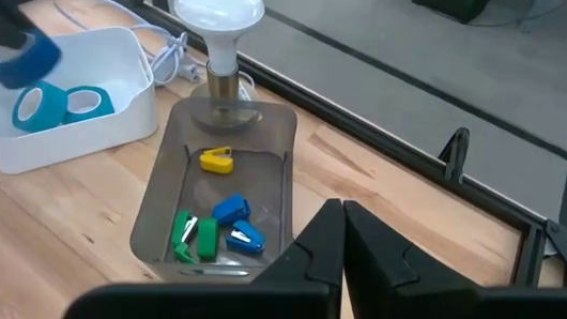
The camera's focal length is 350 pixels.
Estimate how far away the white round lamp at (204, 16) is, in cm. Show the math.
Real span: about 7.9 cm
Edges: (174, 2), (241, 35)
Apparent span = sqrt((241 - 174)^2 + (35 - 2)^2) = 75 px
Distance = focal length * real span / apparent span = 350 * 7.9 / 75 = 36.9 cm
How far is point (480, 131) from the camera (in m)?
1.889
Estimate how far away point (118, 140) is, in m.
0.425
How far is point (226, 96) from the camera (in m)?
0.459
